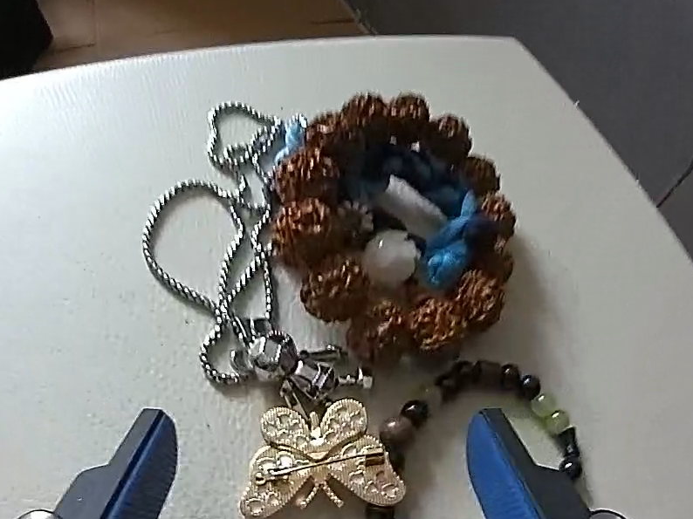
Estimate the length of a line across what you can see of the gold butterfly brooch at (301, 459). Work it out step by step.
Real size: about 3.5 cm
Opposite edges: (249, 465), (386, 450)
Apparent size = sqrt((386 - 249)^2 + (465 - 450)^2) = 138 px
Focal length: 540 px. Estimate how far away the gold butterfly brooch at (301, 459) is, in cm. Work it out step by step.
Distance from the camera = focal length * real size / apparent size = 540 * 3.5 / 138 = 13.7 cm
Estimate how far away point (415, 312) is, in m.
0.149
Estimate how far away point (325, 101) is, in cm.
21.3
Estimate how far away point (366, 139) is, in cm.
16.7
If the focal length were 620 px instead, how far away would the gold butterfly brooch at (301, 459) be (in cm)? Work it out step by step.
Distance from the camera = focal length * real size / apparent size = 620 * 3.5 / 138 = 15.7 cm
